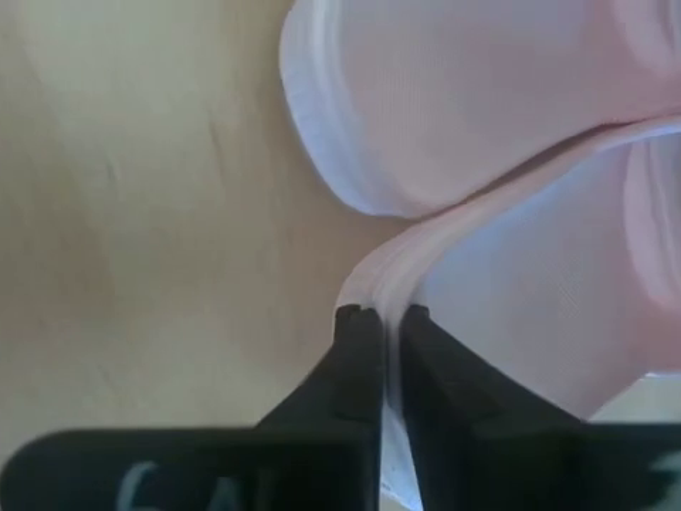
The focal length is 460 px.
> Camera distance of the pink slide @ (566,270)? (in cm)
16.5 cm
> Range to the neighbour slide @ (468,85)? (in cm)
14.7 cm
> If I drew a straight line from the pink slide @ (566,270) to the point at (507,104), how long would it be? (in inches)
2.5 in
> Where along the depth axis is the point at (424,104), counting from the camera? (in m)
0.142 m
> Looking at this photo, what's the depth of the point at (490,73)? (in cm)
14.9 cm
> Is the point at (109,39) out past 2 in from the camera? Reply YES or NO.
YES
